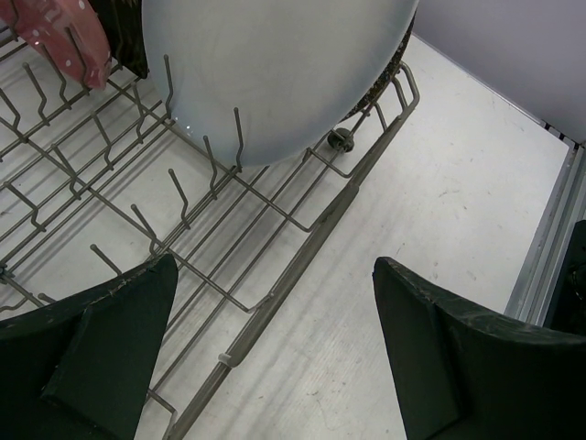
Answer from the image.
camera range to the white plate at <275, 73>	298mm
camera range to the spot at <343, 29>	247mm
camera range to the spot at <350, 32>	245mm
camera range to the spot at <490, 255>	480mm
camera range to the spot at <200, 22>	306mm
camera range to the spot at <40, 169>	382mm
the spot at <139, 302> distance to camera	114mm
